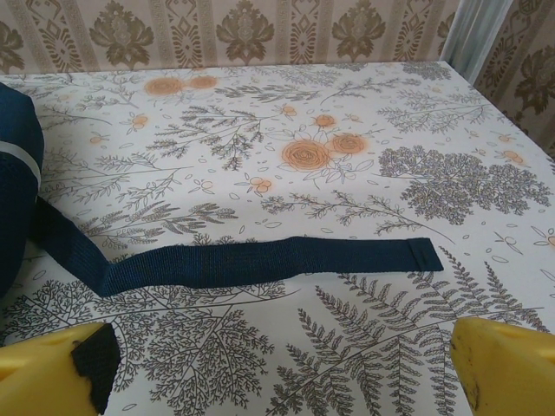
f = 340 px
<question>Where along the depth axis is point [127, 31], counting from the camera? Give it in inches. No need to be exact. Just the number.</question>
<answer>15</answer>
<question>Where along the depth axis is point [168, 56], counting from the camera? Give it in inches. No need to be exact. Just the number.</question>
<answer>16</answer>
<question>Where along the depth axis is point [419, 68], counting from the camera? Give it in inches. No need to be exact. Just the number.</question>
<answer>16</answer>
<question>Where along the depth axis is point [14, 292], counting from the camera? Give it in inches. No need to be exact. Just the number.</question>
<answer>7</answer>
<question>Where along the depth axis is point [210, 146], counting from the camera? Give it in inches. No need to be exact. Just the number.</question>
<answer>11</answer>
<question>Where along the depth axis is point [123, 29], counting from the camera? Give it in inches. No need to be exact. Just the number.</question>
<answer>15</answer>
<question>depth from camera for point [521, 174]
Give it in inches. No need to be exact. Just the number.</question>
<answer>11</answer>
<question>distance point [168, 56] and point [419, 68]
Give it in inches. No need to be exact. Just the number.</question>
<answer>12</answer>
